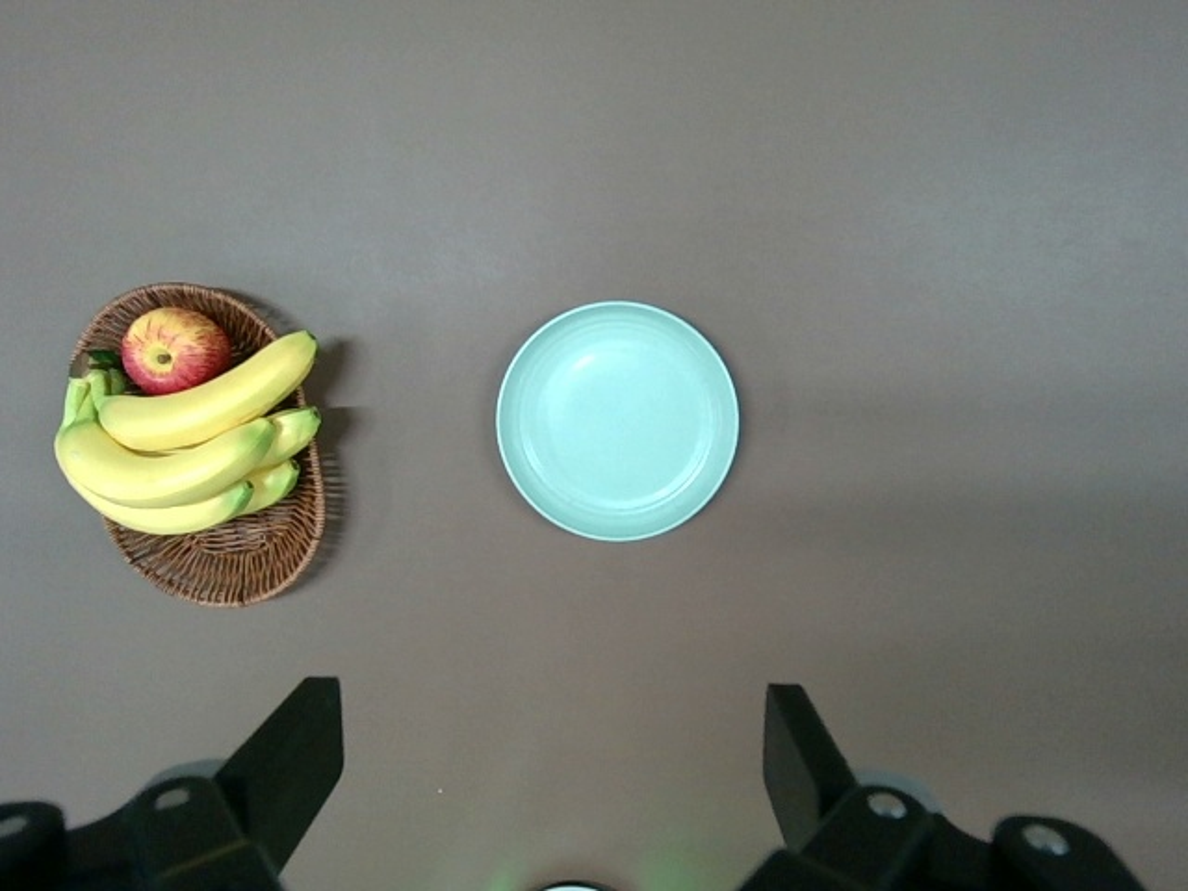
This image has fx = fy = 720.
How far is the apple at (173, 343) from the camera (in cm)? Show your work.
True span ≈ 6.3 cm
Edges: (161, 308), (188, 387)
Span in pixels = sqrt((188 - 161)^2 + (387 - 308)^2) = 83 px
Depth = focal length * true span / span in pixels = 720 * 6.3 / 83 = 54.7 cm
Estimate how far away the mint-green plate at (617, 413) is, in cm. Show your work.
True span ≈ 19.8 cm
Edges: (496, 421), (737, 421)
Span in pixels = 737 - 496 = 241 px
Depth = focal length * true span / span in pixels = 720 * 19.8 / 241 = 59.2 cm
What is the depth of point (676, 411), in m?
0.604
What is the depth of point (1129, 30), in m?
0.541
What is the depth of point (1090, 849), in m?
0.094
